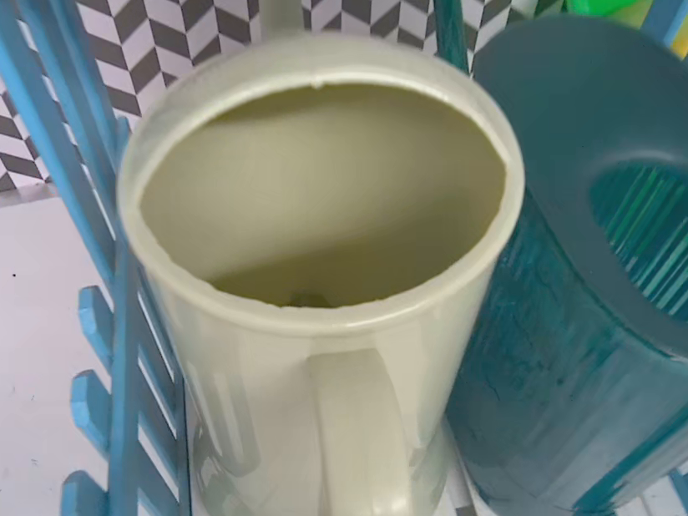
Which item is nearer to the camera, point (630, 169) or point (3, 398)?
point (630, 169)

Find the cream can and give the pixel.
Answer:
(250, 392)

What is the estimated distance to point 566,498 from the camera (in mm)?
280

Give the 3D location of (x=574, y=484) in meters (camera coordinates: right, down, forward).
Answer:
(0.103, 0.098, 0.267)

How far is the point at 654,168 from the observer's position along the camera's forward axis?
0.764 feet

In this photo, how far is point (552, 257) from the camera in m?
0.21

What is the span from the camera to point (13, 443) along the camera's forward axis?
0.33 m

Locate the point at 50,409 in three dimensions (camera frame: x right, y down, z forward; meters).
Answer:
(-0.199, 0.097, 0.348)

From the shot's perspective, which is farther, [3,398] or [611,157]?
[3,398]

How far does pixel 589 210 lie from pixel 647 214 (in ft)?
0.14

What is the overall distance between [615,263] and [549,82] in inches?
3.20

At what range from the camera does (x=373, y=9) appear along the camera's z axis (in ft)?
1.57

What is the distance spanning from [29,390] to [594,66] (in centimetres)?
36.8

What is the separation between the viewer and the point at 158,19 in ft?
1.42

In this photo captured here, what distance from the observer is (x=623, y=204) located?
0.24 meters

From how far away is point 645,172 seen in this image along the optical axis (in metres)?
0.23

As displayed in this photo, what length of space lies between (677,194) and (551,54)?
0.07 m
